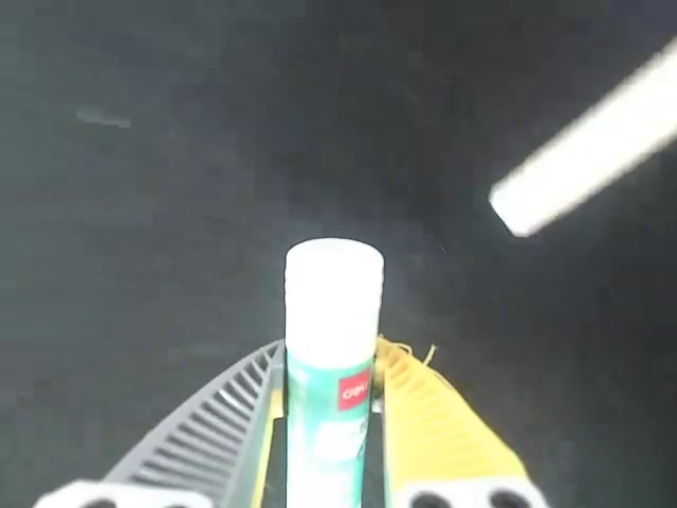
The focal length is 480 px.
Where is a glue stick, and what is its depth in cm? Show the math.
Location: (318, 412)
Opposite edges: (286, 371), (370, 376)
Size in pixels = sqrt((370 - 286)^2 + (376 - 371)^2) = 84 px
Real size ≈ 2.1 cm
Depth = focal length * real size / size in pixels = 480 * 2.1 / 84 = 12.0 cm
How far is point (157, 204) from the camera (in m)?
0.18
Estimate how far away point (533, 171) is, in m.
0.15
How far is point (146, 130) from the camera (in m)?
0.17
